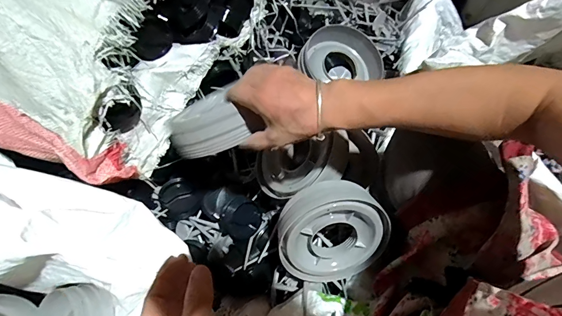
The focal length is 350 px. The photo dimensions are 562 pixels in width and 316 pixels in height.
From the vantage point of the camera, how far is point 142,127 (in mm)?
590

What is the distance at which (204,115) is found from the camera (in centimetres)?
44.6

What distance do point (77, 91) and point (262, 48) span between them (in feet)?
1.227

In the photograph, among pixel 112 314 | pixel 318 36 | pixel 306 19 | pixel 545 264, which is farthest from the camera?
pixel 306 19

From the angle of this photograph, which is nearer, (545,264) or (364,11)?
(545,264)

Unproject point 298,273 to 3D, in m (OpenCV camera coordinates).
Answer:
(0.026, 0.173, 0.523)

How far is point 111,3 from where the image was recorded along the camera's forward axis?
511mm

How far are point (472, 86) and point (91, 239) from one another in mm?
460

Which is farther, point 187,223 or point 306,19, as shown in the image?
point 306,19

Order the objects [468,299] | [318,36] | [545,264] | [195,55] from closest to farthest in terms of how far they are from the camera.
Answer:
[468,299]
[545,264]
[195,55]
[318,36]

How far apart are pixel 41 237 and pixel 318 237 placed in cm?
39.0

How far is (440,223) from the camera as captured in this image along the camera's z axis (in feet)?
1.442

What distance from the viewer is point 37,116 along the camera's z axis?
0.473 meters

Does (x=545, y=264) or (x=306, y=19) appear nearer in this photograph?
(x=545, y=264)

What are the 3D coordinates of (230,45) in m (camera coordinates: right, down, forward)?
(-0.095, -0.212, 0.655)

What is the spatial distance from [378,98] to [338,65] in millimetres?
391

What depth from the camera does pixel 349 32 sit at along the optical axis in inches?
27.29

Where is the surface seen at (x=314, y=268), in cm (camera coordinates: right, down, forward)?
(5.0, 16.4, 51.7)

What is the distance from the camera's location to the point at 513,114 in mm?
309

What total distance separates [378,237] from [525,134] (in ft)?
0.801

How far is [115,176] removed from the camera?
0.519 m

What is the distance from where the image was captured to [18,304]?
561 millimetres

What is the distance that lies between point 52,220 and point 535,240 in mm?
599
